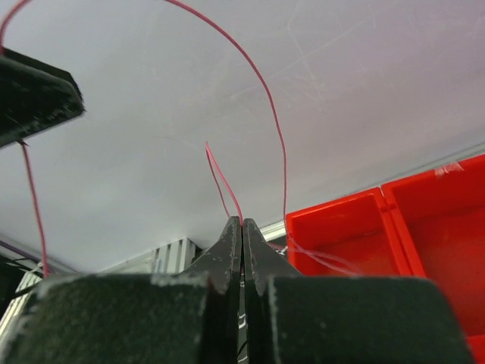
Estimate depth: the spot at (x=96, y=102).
Approximately 0.379 m.
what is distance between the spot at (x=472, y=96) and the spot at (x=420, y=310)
Approximately 0.470 m.
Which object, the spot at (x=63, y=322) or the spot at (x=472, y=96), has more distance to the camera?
The spot at (x=472, y=96).
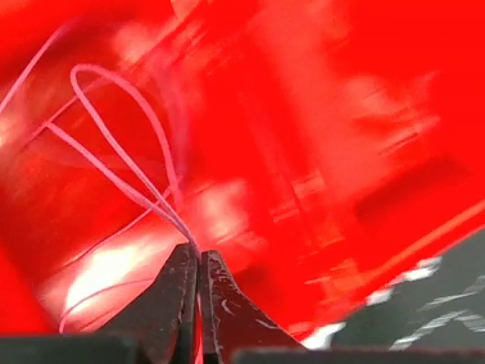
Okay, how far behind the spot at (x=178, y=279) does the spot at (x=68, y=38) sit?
Approximately 0.100 m.
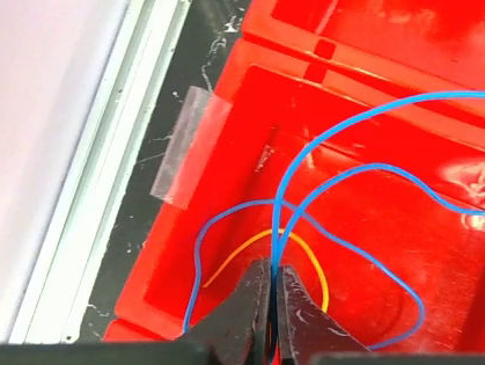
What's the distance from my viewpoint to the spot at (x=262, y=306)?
Approximately 0.102 m.
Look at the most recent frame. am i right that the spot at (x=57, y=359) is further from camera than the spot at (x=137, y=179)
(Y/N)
N.
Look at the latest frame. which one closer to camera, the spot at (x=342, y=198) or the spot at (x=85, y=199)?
The spot at (x=342, y=198).
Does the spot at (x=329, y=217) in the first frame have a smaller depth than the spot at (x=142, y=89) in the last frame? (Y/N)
N.
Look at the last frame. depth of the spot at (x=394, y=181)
Approximately 0.237 m.
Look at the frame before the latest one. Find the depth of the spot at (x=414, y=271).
Approximately 0.293 m.
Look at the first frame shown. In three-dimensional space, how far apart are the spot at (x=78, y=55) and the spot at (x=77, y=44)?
Approximately 0.013 m.
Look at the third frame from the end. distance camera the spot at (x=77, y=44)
Approximately 0.332 m.
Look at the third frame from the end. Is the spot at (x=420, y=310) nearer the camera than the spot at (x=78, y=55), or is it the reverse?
The spot at (x=420, y=310).
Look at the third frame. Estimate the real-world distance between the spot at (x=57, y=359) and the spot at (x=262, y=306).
Approximately 0.072 m.
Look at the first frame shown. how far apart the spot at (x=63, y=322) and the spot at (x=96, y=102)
Approximately 0.407 m.
